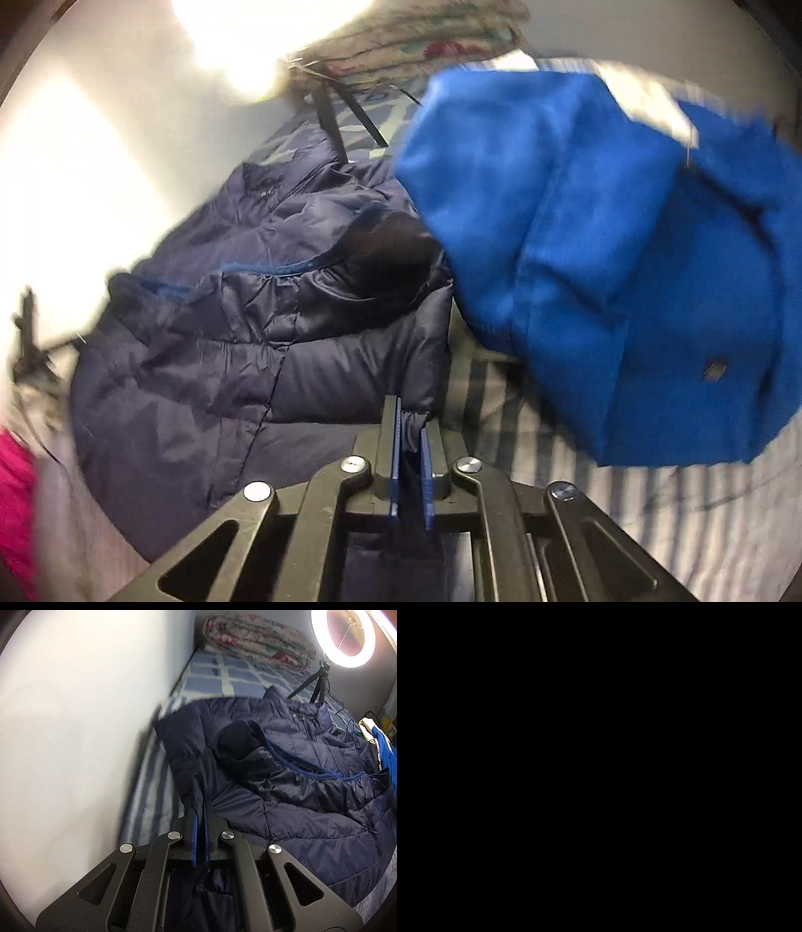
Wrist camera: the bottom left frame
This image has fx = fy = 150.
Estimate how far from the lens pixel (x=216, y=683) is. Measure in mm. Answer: 403 mm.
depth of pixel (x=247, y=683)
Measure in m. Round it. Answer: 0.42 m.
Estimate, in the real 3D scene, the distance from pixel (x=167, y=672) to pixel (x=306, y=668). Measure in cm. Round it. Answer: 94 cm.
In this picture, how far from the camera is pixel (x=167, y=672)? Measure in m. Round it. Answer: 0.30 m.
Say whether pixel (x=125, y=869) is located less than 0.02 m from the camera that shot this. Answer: No.
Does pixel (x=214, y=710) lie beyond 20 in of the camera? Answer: No.
